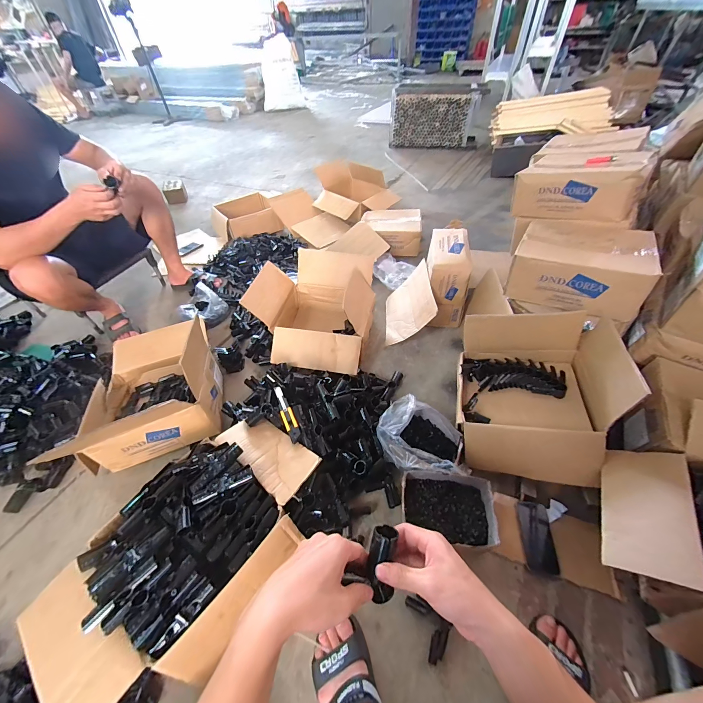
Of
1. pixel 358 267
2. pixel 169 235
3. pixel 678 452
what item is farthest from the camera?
pixel 169 235

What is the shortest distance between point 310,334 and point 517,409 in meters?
0.671

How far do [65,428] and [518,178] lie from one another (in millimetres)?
1674

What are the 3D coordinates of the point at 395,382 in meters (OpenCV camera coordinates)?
(0.155, 0.110, 1.039)

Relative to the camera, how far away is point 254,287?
41.49 inches

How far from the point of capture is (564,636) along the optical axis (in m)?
0.590

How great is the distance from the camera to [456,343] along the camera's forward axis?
1190 millimetres

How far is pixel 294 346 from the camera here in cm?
101.4

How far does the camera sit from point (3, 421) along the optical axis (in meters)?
0.922

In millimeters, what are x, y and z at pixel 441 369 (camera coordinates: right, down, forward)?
(338, 66, 1114)

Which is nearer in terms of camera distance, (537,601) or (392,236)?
(537,601)

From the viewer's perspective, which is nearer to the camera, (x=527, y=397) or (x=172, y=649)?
(x=172, y=649)

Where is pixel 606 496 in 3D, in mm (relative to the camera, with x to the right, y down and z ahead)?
(542, 308, 631)

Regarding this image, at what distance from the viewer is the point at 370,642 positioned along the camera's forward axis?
0.599m

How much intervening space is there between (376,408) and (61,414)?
3.200ft

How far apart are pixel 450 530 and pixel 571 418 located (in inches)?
17.40

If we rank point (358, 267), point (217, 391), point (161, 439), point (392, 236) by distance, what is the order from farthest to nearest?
point (392, 236)
point (358, 267)
point (217, 391)
point (161, 439)

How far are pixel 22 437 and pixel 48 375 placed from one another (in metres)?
0.205

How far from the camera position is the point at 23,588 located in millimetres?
698

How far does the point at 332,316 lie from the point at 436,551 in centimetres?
101.8

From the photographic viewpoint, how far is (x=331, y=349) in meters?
1.013

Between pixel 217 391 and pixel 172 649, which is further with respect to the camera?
pixel 217 391

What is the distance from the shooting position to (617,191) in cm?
85.4
